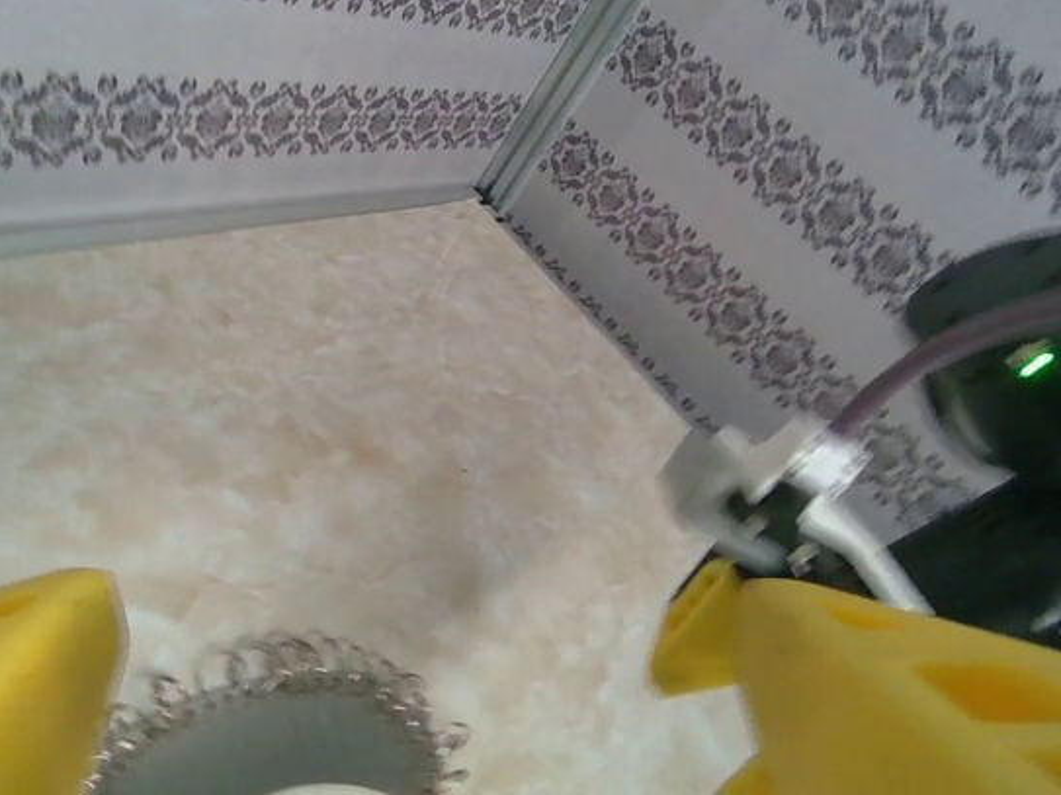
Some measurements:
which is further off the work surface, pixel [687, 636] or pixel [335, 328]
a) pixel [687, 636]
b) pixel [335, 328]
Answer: a)
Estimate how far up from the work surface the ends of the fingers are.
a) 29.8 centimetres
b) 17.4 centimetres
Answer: a)
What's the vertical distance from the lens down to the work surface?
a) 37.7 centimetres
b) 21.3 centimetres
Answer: a)
